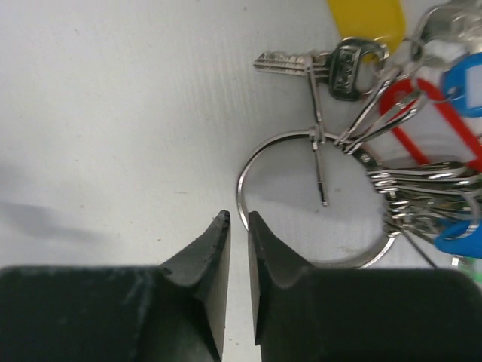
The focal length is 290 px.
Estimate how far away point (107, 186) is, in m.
0.215
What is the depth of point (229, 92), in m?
0.146
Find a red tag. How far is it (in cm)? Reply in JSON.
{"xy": [402, 87], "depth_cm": 11.2}
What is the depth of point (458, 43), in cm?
10.3
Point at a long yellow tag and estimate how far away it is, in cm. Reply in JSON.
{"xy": [372, 19], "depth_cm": 10.8}
